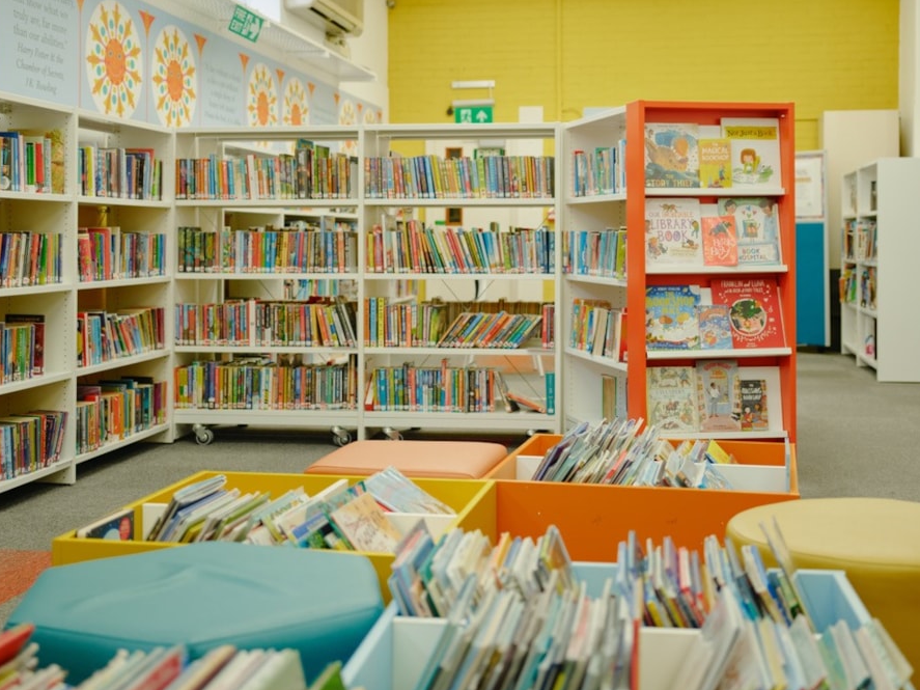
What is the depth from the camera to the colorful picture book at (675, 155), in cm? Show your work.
Edges: (672, 123), (672, 188)
Actual size parallel to the image plane ~ 28.8 cm
Size in the image = 188 - 123 = 65 px
Focal length ~ 1020 px
Depth = focal length * actual size / size in the image = 1020 * 28.8 / 65 = 451.9 cm
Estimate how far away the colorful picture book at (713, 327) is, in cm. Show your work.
Edges: (716, 304), (716, 350)
Actual size parallel to the image plane ~ 20.5 cm
Size in the image = 350 - 304 = 46 px
Depth = focal length * actual size / size in the image = 1020 * 20.5 / 46 = 454.6 cm
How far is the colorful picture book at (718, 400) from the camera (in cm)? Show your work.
Edges: (716, 361), (721, 431)
Actual size parallel to the image plane ~ 32.0 cm
Size in the image = sqrt((721 - 716)**2 + (431 - 361)**2) = 70 px
Depth = focal length * actual size / size in the image = 1020 * 32.0 / 70 = 466.3 cm
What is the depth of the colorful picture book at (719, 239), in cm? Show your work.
Edges: (717, 214), (720, 266)
Actual size parallel to the image plane ~ 23.4 cm
Size in the image = sqrt((720 - 717)**2 + (266 - 214)**2) = 52 px
Depth = focal length * actual size / size in the image = 1020 * 23.4 / 52 = 459.0 cm
